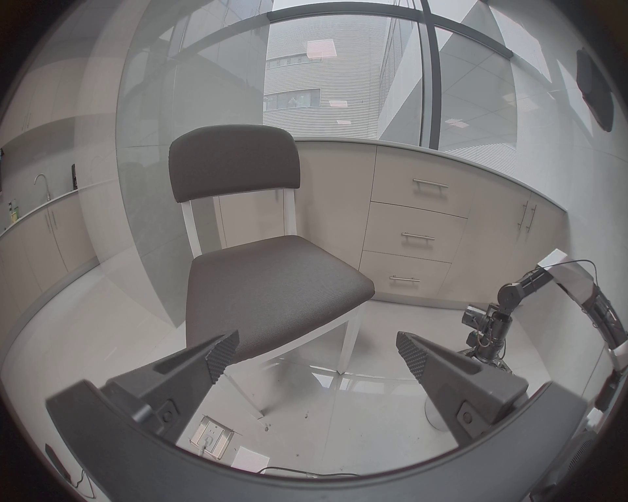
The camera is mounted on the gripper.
What depth would a depth sensor at the camera report for pixel [166, 170] (millimetres)? Reply in plain English.

Approximately 509mm.

Which is nearer to us in this shot, pixel [447, 186] or pixel [268, 143]? Reply in plain English.

Pixel [268, 143].

In this picture, how far from the camera is pixel [409, 393] (millimetres)? Reply in plain English.

Close to 453mm.

Of pixel [401, 258] and pixel [342, 396], which is a longer way from the camera? Reply in plain English.

The more distant is pixel [401, 258].

